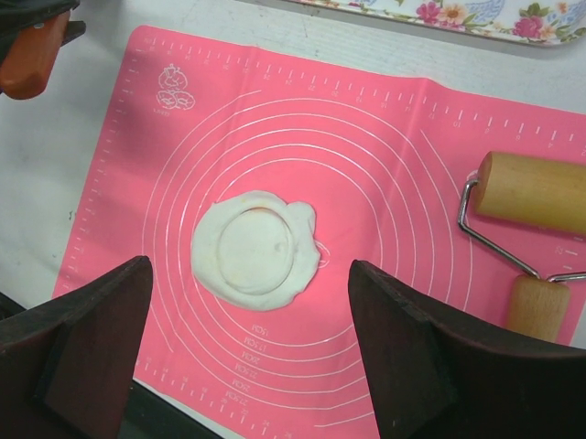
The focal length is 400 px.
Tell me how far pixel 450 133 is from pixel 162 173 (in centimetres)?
23.0

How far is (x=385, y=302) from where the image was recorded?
0.11 metres

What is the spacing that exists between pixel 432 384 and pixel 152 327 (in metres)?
0.30

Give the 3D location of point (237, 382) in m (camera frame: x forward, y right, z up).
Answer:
(0.318, -0.045, -0.132)

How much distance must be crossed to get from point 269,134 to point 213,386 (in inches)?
8.30

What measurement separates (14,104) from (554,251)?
1.609 feet

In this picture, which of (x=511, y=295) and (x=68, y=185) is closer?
(x=511, y=295)

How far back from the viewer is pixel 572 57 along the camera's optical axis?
0.888 feet

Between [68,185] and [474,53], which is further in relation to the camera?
[68,185]

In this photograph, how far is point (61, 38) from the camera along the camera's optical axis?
0.870ft

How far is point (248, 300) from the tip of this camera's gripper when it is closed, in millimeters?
171

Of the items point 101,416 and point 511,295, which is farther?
point 511,295

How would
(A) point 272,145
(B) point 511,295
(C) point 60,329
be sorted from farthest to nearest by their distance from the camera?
(A) point 272,145 → (B) point 511,295 → (C) point 60,329

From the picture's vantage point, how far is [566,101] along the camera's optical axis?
0.889ft

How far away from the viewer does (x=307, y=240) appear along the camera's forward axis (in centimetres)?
30.3

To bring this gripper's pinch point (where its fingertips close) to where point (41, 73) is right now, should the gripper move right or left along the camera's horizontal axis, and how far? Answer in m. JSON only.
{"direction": "left", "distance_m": 0.138}

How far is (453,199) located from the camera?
0.28m

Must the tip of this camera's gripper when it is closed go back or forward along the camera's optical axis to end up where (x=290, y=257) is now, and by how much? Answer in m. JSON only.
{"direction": "forward", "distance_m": 0.156}

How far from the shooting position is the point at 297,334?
0.31 metres

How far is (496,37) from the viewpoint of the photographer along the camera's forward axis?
275 millimetres

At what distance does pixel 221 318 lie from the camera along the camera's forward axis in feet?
1.06

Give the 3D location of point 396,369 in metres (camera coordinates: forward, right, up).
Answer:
(0.103, 0.026, -0.038)

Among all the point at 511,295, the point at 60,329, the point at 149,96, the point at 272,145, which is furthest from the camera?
the point at 149,96

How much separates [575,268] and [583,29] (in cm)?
14.7

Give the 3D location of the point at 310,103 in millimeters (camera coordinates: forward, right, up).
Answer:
(310, 13, 90)

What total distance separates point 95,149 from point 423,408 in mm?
361

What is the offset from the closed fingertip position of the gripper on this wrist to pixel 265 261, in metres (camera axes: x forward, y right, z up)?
(0.159, -0.005, -0.014)
